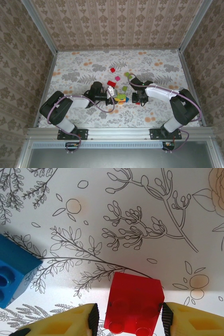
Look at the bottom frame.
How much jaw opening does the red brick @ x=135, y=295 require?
1.2 inches

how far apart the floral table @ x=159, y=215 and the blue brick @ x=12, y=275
3.6 inches

